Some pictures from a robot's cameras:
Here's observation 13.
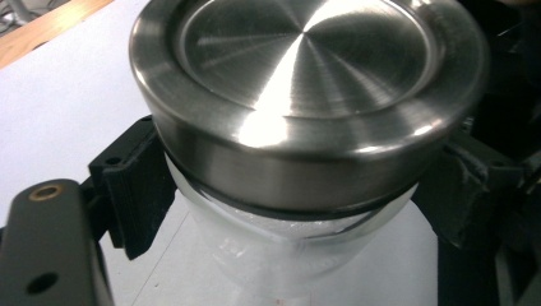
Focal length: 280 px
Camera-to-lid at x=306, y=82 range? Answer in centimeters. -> Roughly 6.2 centimetres
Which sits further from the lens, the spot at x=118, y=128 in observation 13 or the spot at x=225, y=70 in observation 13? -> The spot at x=118, y=128 in observation 13
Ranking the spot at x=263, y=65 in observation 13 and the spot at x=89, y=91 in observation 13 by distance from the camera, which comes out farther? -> The spot at x=89, y=91 in observation 13
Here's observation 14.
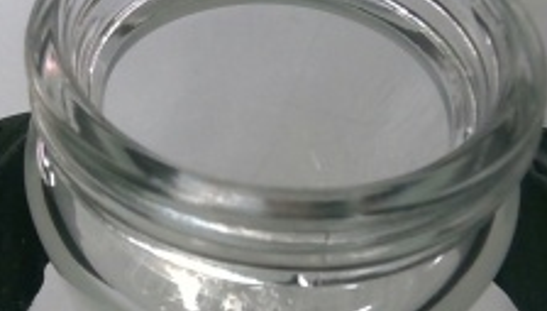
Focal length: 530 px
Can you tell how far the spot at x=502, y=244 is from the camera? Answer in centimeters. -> Roughly 8.7 centimetres
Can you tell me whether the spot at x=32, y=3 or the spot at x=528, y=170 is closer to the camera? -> The spot at x=528, y=170
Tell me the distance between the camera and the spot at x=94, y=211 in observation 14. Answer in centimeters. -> Roughly 8.2 centimetres
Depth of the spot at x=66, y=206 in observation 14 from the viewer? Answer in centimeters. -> Roughly 8.4 centimetres
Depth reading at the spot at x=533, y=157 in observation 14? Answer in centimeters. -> Roughly 9.0 centimetres
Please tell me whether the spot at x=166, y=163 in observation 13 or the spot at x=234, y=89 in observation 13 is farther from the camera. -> The spot at x=166, y=163 in observation 13
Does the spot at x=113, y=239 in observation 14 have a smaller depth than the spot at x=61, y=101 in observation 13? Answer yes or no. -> Yes
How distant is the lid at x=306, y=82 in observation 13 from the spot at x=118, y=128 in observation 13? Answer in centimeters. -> Roughly 28.0 centimetres
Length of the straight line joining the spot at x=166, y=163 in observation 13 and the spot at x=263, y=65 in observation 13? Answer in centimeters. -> Roughly 4.8 centimetres
